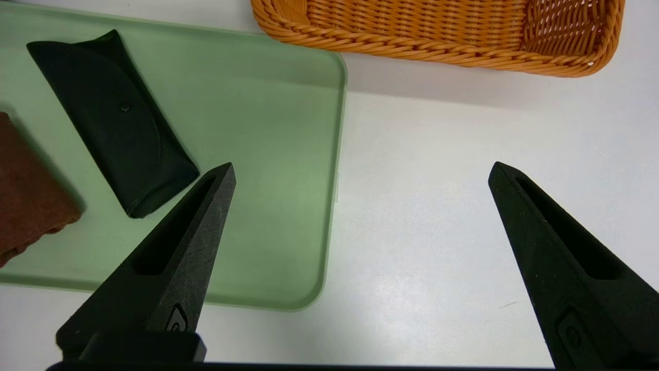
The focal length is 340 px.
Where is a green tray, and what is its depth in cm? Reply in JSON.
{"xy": [248, 90], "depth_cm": 34.2}
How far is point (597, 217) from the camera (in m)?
0.359
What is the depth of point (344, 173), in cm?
34.7
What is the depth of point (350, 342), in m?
0.346
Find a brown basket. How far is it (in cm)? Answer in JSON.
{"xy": [550, 37], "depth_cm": 31.9}
